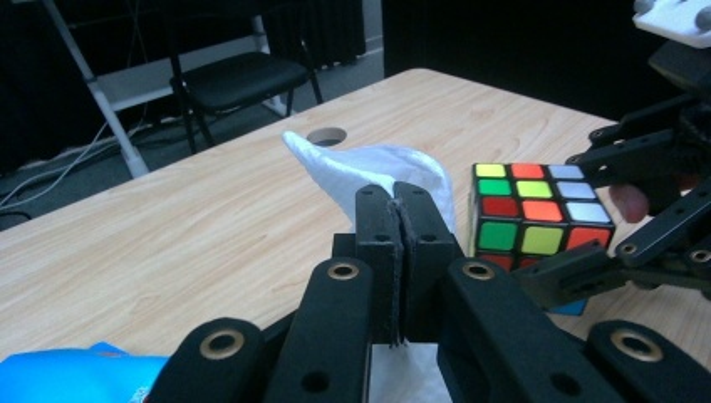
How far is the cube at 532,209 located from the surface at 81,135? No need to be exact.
Straight line: 209 centimeters.
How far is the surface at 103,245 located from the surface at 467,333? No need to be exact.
Straight line: 36 centimeters.
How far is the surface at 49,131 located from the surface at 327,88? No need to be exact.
Straight line: 136 centimeters.
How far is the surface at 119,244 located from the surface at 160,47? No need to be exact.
Straight line: 169 centimeters.
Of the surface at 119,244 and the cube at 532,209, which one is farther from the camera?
It would be the surface at 119,244.
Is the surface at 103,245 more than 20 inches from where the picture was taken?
no
